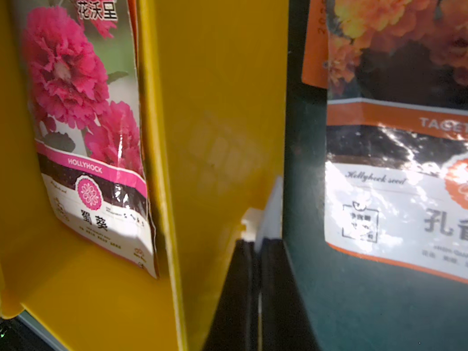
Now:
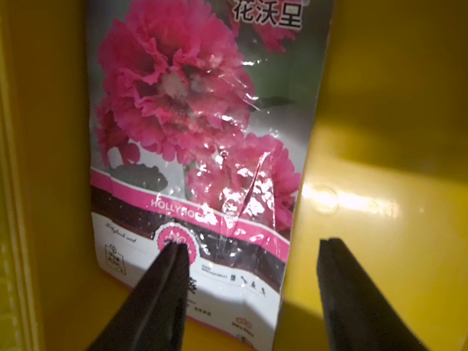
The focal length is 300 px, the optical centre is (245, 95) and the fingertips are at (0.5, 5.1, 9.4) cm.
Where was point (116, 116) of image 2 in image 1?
[37, 97]
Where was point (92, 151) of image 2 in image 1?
[33, 126]
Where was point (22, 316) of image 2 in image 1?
out of view
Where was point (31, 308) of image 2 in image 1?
out of view
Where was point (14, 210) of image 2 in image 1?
out of view
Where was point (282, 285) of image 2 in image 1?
[151, 218]
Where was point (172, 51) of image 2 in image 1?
[54, 46]
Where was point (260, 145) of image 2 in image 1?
[118, 109]
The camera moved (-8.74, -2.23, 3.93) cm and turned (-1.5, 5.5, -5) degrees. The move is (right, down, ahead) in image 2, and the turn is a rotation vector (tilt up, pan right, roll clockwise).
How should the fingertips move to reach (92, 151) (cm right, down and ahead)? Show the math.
In image 1: (33, 126)
Lens distortion: small
With the camera's turn undone = (33, 126) rotated by (1.5, -5.5, 5) degrees = (-15, 99)
Parallax in x = -15 - 92 = -107 px
Pixels from centre = -15 - 245 = -260 px
Depth = (focal length * move right - pixels from centre * move ahead) / parallax = (300 * (-8.74) - (-260) * 3.93) / (-107) = (-2622 - (-1021.8)) / (-107) = -1600.2 / (-107) = 15.0 cm
Right of the camera ≈ -7.7 cm
Down from the camera ≈ 2.6 cm
From the fingertips = (right, down, depth) - fingertips = (-7.7, 2.6, 15.0) - (0.5, 5.1, 9.4) = (-8.2, -2.5, 5.6) cm
Would the fingertips close on that exact spot? no
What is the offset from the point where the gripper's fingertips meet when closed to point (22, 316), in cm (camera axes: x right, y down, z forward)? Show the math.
In image 1: out of view, so can't triangulate
Depth ≈ 10.2 cm
Right of the camera ≈ -7.6 cm
Down from the camera ≈ 7.0 cm
From the fingertips = (right, down, depth) - fingertips = (-7.6, 7.0, 10.2) - (0.5, 5.1, 9.4) = (-8.1, 1.9, 0.8) cm
Would the fingertips close on that exact spot? no
